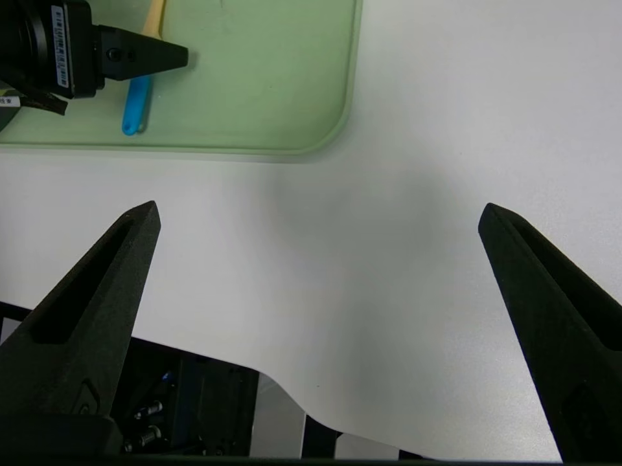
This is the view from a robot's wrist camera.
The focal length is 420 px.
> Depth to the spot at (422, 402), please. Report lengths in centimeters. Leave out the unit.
24.5
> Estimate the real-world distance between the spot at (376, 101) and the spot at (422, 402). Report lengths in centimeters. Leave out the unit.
18.0
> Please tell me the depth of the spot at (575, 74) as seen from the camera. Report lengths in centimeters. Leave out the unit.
22.8
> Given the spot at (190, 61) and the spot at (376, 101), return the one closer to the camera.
spot at (376, 101)
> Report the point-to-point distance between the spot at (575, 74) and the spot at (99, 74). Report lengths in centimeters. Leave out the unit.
27.2
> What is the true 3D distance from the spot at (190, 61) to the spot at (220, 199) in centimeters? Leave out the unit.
10.7
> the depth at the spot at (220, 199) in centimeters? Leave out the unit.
29.5
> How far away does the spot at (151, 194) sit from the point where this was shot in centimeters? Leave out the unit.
31.5
